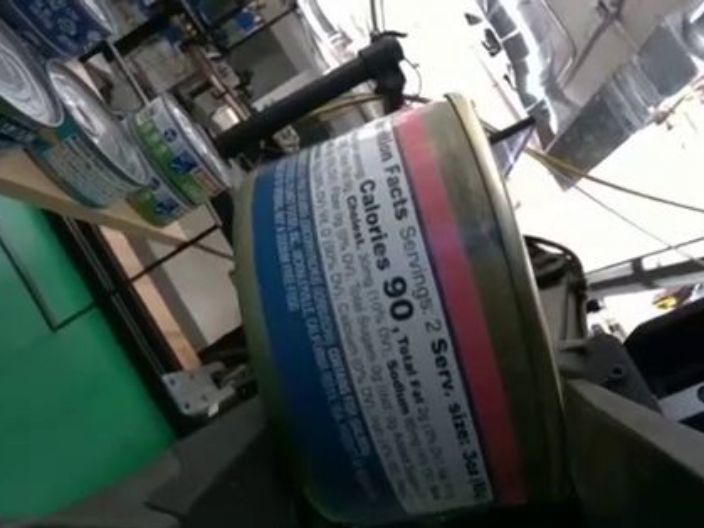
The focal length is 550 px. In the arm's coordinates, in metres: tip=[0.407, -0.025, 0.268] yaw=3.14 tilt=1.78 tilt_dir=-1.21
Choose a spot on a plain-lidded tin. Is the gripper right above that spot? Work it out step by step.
Plain-lidded tin: at (392, 318)
Going straight down, the gripper lands: left of the picture
Gap right in the picture ≈ -0.018 m (as if seen from straight overhead; perspective puts the point's pixel right of the landing spot)
Gap up in the picture ≈ -0.029 m
Picture right, in the arm's axes = (cos(yaw), sin(yaw)) = (cos(3.14), sin(3.14)) = (-1.000, 0.002)
Picture up, in the arm's axes = (-sin(yaw), cos(yaw)) = (-0.002, -1.000)
Move = gap right × picture right + gap up × picture up = -0.018 × (-1.000, 0.002) + (-0.029) × (-0.002, -1.000) = (0.018, 0.029) m
New position = tip + move = (0.407, -0.025) + (0.018, 0.029) = (0.425, 0.004) m
Length of the move = √(0.018² + 0.029²) = 0.034 m
Lined up (within 0.02 m)? 0.034 ≥ 0.02, so no
